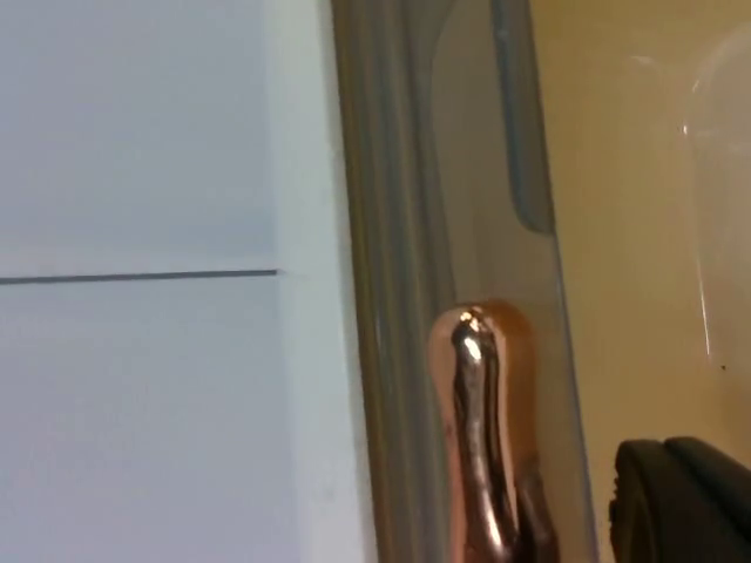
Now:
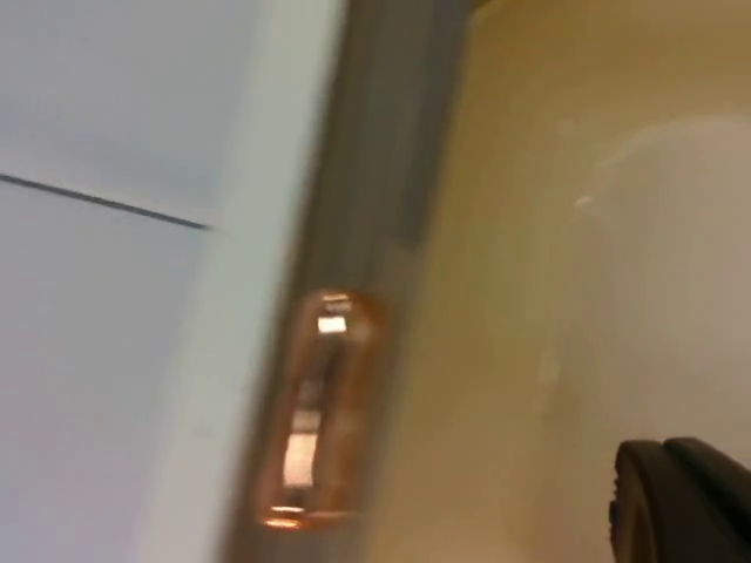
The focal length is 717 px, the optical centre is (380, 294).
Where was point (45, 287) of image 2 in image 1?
[173, 373]
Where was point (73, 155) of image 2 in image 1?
[164, 242]
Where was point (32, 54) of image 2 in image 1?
[100, 160]
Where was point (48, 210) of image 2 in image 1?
[156, 300]
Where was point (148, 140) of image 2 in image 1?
[228, 207]
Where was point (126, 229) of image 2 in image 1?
[231, 297]
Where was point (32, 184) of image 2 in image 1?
[135, 281]
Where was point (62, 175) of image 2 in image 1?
[160, 264]
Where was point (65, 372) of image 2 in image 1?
[213, 447]
